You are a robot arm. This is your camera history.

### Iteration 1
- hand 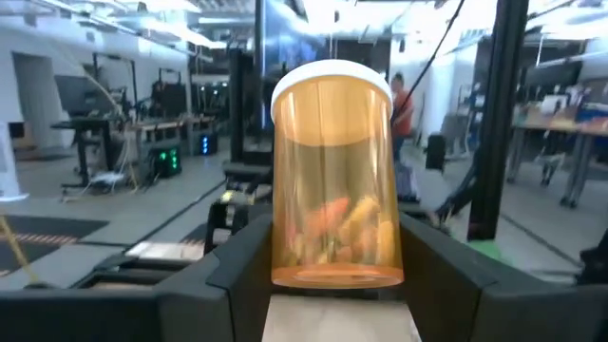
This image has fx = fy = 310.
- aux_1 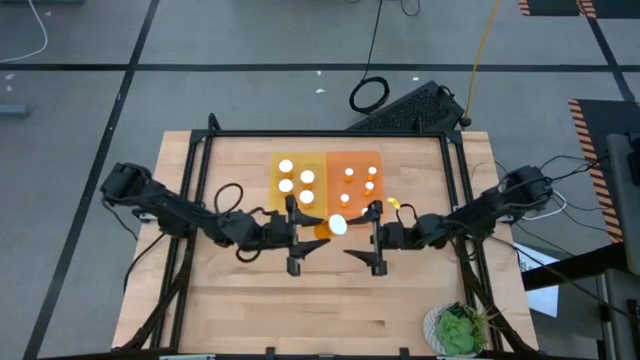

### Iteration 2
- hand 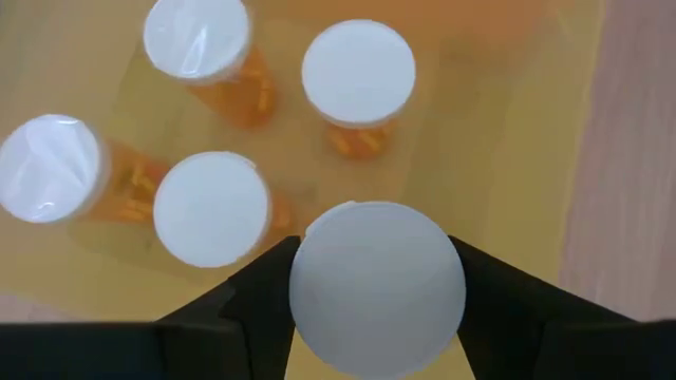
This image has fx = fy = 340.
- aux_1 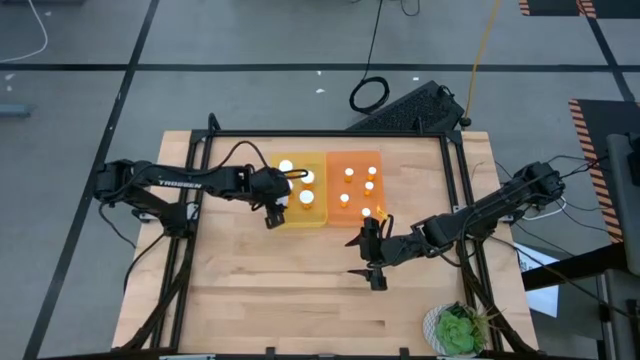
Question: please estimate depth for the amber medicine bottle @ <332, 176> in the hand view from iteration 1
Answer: I'd say 9 cm.

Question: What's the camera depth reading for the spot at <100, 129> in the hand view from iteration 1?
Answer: Roughly 373 cm from the viewpoint.

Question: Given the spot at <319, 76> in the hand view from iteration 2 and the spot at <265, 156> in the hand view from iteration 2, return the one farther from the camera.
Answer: The spot at <265, 156> in the hand view from iteration 2.

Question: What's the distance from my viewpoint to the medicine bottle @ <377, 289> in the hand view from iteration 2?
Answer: It's about 8 cm away.

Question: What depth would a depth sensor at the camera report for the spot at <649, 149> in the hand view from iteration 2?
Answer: I'd say 19 cm.

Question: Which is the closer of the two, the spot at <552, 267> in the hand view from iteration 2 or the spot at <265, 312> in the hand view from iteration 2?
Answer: The spot at <265, 312> in the hand view from iteration 2 sits closer.

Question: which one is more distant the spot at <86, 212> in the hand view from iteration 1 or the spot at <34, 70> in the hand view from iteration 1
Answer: My answer is the spot at <34, 70> in the hand view from iteration 1.

